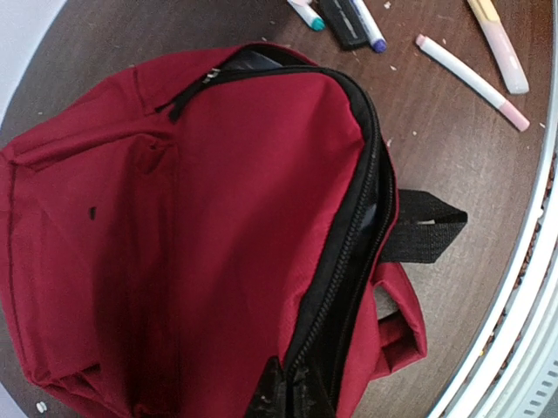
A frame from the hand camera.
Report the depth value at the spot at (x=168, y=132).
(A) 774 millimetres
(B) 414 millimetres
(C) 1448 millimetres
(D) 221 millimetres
(D)
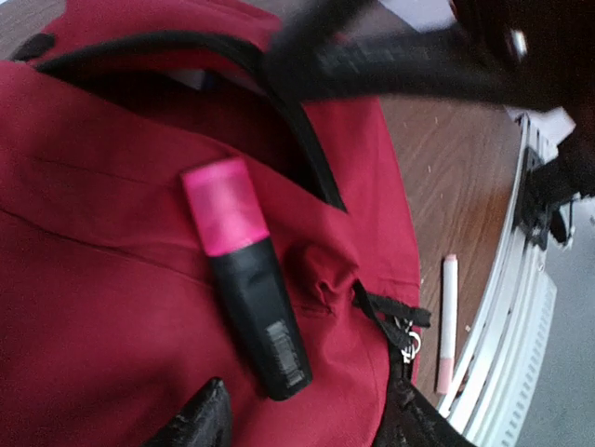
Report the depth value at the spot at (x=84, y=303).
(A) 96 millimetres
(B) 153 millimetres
(A)
